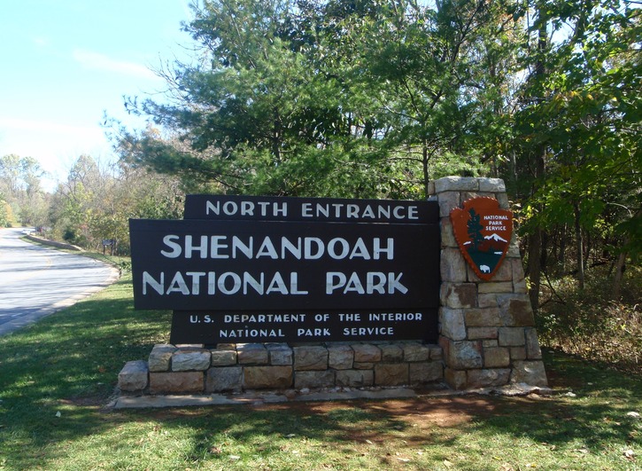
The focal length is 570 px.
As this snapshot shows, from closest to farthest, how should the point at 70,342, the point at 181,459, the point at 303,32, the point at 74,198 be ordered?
the point at 181,459 → the point at 70,342 → the point at 303,32 → the point at 74,198

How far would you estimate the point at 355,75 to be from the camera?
935cm

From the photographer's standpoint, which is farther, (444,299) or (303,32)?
(303,32)

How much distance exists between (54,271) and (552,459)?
27.3m

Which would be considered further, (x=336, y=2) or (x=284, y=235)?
(x=336, y=2)

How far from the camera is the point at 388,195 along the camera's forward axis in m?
10.1

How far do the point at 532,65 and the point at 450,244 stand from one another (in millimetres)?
6146

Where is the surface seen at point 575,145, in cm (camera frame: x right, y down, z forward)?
(356, -127, 796)

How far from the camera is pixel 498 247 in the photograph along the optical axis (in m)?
6.47

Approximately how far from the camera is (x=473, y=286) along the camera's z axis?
254 inches

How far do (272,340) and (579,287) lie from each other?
8826mm

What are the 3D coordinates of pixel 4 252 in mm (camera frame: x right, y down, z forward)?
(-24950, 1328, 44875)

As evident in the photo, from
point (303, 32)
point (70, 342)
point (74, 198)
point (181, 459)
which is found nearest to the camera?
point (181, 459)

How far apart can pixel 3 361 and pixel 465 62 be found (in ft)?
26.0

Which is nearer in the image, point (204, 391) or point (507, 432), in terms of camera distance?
point (507, 432)

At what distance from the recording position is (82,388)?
629 cm

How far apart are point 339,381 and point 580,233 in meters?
9.11

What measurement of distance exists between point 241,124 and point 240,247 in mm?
4250

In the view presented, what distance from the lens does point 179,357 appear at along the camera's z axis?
6.04 m

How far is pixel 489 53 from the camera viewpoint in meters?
8.80

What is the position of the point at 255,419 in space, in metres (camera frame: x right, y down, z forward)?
(-0.60, 1.68, 5.20)

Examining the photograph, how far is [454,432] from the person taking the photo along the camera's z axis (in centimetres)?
491

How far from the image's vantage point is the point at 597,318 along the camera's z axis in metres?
9.23
